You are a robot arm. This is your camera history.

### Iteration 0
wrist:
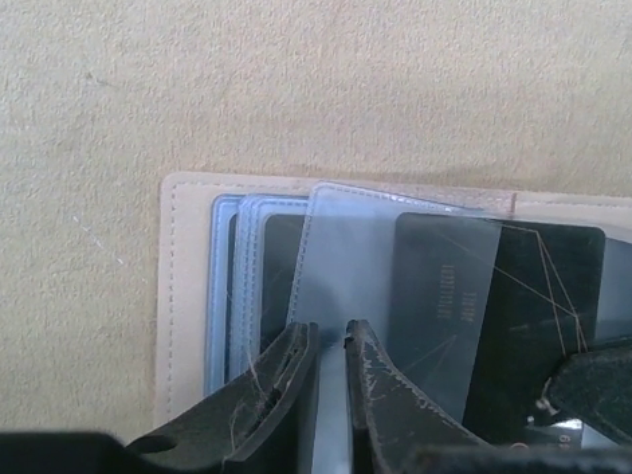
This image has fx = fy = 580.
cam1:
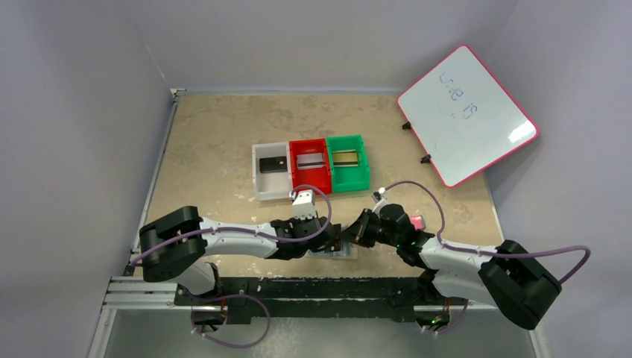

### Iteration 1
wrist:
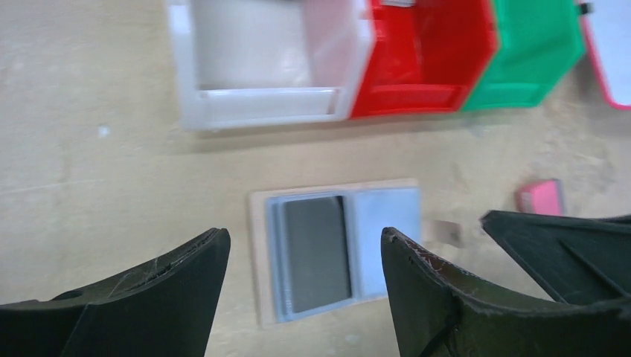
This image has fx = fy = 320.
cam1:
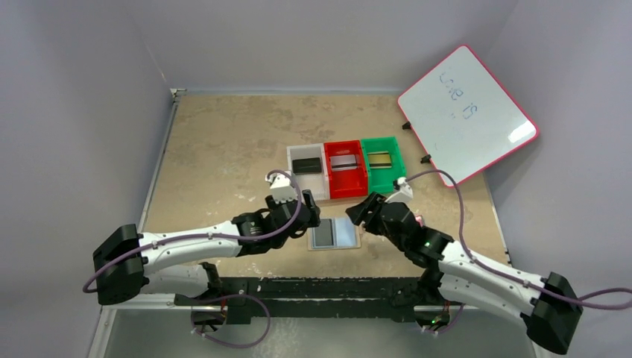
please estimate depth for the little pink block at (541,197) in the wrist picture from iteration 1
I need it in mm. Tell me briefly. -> Estimated at 358mm.
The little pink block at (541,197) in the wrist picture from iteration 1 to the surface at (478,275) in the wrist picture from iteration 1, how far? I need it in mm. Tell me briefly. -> 118mm
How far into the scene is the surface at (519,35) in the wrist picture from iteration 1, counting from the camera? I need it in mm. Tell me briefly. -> 337mm, roughly.
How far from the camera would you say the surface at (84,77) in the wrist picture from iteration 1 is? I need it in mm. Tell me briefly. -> 206mm, roughly.
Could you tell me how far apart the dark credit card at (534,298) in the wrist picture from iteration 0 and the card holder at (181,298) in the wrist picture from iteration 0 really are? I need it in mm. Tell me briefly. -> approx 104mm
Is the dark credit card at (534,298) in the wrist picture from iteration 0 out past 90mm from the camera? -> yep
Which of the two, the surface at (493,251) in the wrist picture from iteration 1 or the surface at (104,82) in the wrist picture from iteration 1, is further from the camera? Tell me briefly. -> It would be the surface at (493,251) in the wrist picture from iteration 1.
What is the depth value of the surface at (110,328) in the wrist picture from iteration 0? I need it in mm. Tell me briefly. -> 152mm, roughly.
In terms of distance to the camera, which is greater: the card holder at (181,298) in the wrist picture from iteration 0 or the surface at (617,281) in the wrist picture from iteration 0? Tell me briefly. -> The surface at (617,281) in the wrist picture from iteration 0 is further away.
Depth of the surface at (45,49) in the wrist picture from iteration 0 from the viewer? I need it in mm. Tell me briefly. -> Roughly 139mm from the viewpoint.
